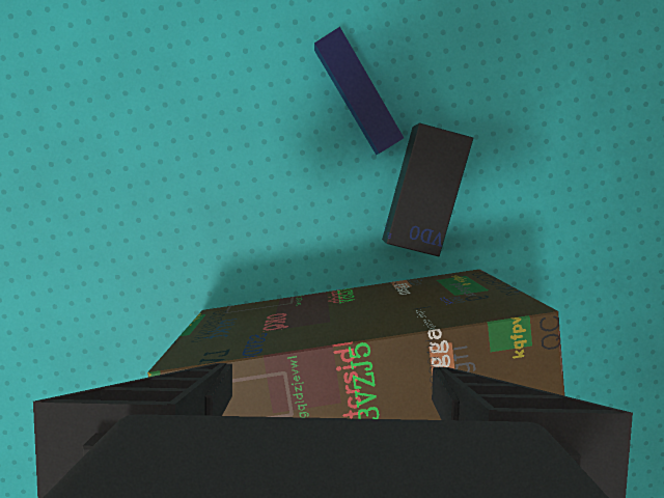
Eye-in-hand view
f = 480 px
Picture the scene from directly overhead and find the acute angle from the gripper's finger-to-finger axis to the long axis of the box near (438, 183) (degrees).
77

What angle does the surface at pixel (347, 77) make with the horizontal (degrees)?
0

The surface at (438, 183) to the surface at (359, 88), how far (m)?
0.07

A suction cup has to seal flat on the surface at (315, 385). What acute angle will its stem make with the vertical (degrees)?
0

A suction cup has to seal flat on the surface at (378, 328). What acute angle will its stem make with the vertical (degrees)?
90

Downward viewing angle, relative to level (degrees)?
82

